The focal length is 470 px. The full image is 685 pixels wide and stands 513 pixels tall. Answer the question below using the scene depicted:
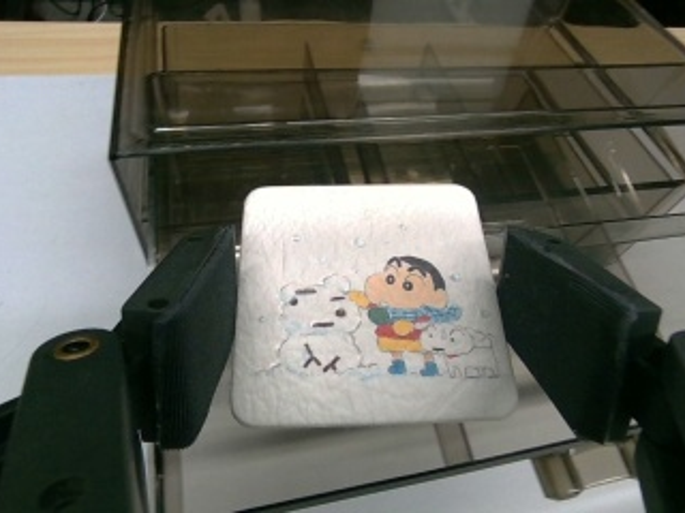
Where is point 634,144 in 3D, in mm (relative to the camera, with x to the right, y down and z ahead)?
(138, -53, 219)

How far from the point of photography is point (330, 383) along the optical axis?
0.280 feet

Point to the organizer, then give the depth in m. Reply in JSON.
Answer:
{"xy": [442, 118], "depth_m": 0.153}

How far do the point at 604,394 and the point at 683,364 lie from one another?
0.042 ft

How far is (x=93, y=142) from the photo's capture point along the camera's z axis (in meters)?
0.267

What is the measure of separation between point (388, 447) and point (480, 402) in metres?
0.119

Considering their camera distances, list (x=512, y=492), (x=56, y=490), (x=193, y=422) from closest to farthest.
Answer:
(x=56, y=490)
(x=193, y=422)
(x=512, y=492)

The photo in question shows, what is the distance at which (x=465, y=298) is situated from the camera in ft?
0.306

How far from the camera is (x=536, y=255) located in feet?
0.275

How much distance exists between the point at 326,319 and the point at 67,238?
19.3 centimetres

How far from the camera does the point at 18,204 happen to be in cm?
23.6

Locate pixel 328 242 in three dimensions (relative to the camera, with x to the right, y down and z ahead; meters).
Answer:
(-0.003, -0.003, 0.097)

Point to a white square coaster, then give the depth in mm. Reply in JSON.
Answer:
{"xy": [371, 306], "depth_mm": 91}

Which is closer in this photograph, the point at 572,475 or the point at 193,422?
the point at 193,422

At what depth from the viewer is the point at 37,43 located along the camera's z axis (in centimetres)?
34.1

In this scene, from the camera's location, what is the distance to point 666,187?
20.7cm

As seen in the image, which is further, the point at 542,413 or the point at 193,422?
the point at 542,413

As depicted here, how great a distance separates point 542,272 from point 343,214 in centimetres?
4.1

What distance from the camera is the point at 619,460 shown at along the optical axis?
12.5 centimetres
